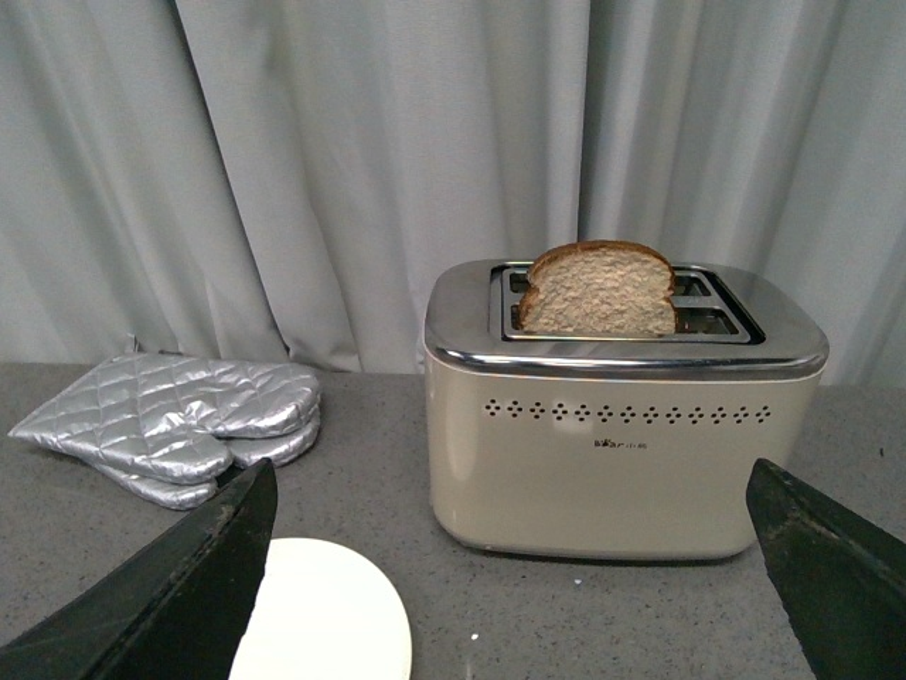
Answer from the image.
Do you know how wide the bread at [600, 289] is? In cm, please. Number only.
5.8
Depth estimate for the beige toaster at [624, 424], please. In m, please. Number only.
0.337
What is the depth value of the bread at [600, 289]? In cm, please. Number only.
34.2
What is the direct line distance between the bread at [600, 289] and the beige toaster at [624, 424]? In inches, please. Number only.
3.2
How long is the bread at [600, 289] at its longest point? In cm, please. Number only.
8.9
